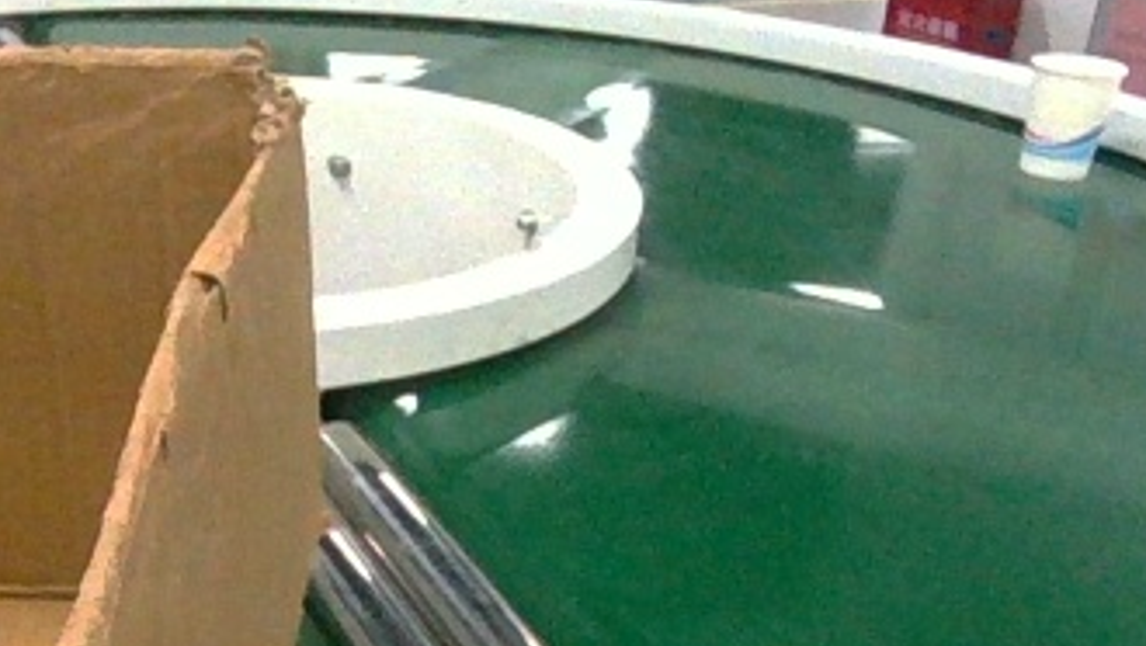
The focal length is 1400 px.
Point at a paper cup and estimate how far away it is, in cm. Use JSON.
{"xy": [1071, 109], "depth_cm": 109.2}
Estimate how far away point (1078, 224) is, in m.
1.024
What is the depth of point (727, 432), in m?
0.717
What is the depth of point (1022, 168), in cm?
114.6
